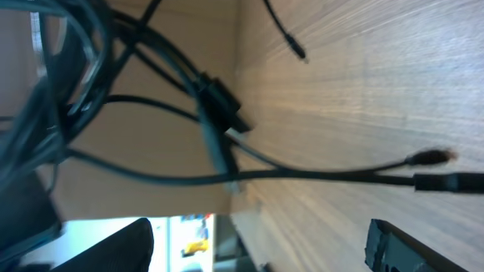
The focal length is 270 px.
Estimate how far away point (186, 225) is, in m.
2.171
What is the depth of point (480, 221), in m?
0.192
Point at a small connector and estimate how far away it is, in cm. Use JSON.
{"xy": [431, 157], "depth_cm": 22.8}
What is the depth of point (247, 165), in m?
0.756
